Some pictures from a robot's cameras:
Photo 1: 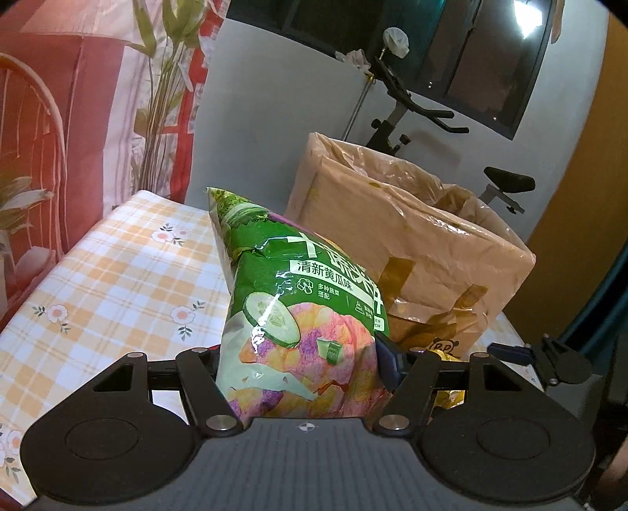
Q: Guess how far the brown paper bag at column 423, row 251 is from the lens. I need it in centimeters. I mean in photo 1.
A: Approx. 27.2 cm
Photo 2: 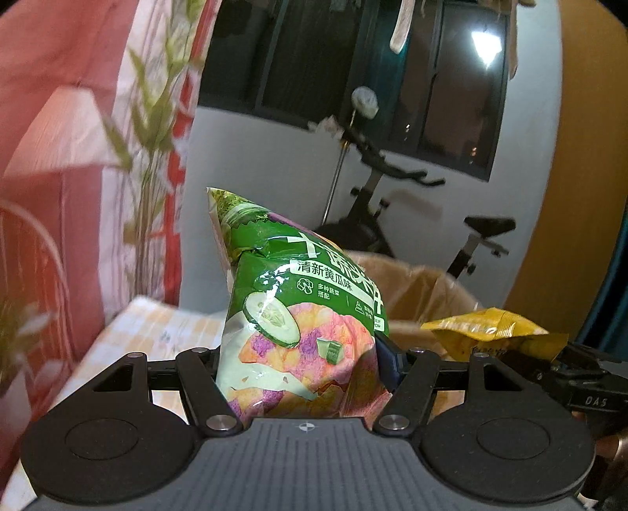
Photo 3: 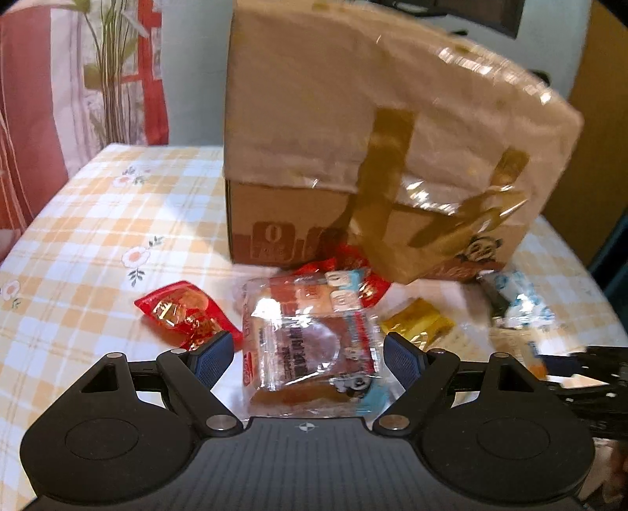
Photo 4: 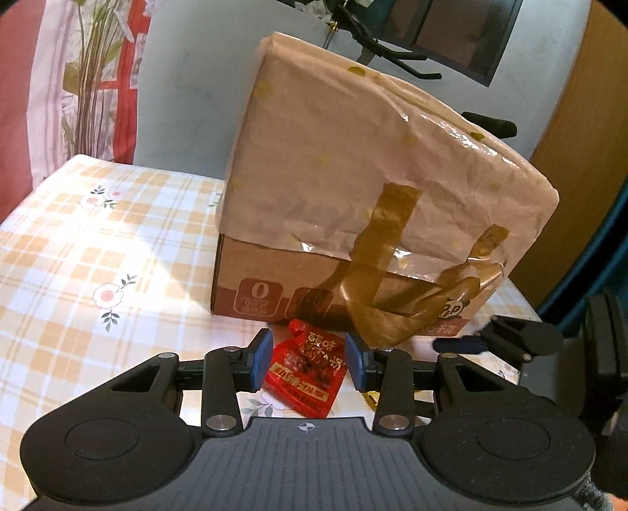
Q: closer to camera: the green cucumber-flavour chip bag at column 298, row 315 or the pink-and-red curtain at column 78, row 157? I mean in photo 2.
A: The green cucumber-flavour chip bag
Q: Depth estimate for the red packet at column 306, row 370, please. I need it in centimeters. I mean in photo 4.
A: Approx. 23.2 cm
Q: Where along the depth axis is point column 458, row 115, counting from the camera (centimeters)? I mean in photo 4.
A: Approx. 15.0 cm
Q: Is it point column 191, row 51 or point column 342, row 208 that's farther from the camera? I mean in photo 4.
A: Point column 191, row 51
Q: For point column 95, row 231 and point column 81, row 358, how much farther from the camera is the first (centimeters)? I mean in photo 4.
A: Approx. 10.1 cm
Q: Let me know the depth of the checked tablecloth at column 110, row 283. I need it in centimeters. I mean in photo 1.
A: Approx. 32.1 cm
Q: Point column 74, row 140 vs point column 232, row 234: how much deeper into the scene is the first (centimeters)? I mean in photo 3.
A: Approx. 12.2 cm
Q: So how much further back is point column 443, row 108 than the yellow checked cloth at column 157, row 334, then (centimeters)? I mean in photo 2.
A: Approx. 90.8 cm
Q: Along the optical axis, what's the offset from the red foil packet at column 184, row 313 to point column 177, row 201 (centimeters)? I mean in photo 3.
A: Approx. 12.0 cm
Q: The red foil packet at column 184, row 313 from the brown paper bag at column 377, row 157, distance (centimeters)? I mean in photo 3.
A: Approx. 17.8 cm
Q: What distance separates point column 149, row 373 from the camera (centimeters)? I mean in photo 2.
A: Approx. 8.4 cm
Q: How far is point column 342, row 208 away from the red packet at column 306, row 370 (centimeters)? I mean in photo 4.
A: Approx. 13.3 cm
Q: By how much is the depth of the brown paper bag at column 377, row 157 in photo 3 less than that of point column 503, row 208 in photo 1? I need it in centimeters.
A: 100.1 cm
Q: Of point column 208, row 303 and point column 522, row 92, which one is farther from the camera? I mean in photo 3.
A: Point column 208, row 303
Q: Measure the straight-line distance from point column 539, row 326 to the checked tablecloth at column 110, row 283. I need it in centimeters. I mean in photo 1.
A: Approx. 113.4 cm
